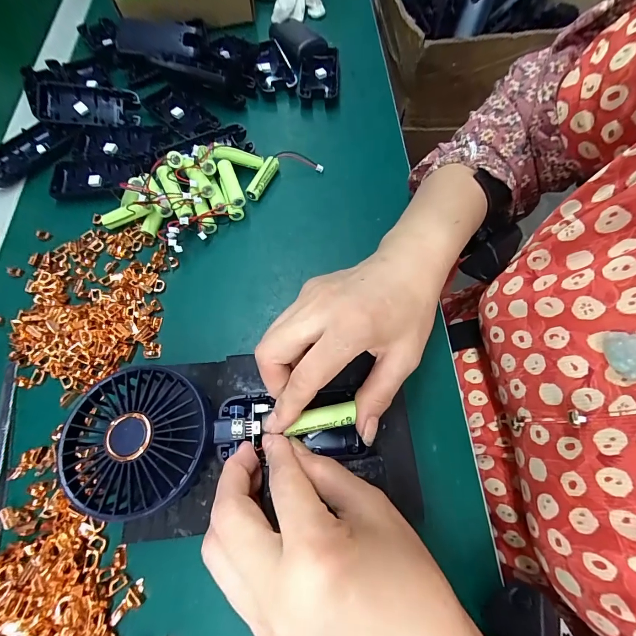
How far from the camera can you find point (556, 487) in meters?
0.199

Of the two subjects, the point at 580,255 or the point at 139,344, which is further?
the point at 139,344

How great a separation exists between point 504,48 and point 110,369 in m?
0.581

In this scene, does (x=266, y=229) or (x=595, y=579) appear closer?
(x=595, y=579)

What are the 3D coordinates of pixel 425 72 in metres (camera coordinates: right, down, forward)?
(0.145, -0.331, 0.455)

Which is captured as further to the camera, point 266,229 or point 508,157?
point 266,229

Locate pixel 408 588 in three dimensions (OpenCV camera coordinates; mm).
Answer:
(37, 110, 138)

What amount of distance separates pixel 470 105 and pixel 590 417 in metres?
0.491

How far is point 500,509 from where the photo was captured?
26.5 cm

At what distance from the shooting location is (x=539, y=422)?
21.7 centimetres

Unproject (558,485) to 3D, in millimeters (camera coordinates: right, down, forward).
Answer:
(141, 98, 198)

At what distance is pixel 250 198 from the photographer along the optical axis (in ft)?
1.114

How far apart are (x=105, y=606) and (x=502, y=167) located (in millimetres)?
409

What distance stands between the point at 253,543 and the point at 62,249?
1.044 feet

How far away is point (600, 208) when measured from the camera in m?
0.194

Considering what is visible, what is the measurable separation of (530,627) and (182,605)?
0.654 ft

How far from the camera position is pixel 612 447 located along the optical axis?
6.98 inches

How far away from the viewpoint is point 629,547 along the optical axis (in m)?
0.164

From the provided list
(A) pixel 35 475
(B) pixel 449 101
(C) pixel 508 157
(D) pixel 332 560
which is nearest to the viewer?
(D) pixel 332 560

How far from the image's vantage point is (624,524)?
168 millimetres

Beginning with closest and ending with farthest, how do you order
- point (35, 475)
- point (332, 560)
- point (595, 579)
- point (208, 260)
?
point (332, 560), point (595, 579), point (35, 475), point (208, 260)

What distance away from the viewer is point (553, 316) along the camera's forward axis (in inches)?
8.36

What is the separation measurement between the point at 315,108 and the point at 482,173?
0.225 m
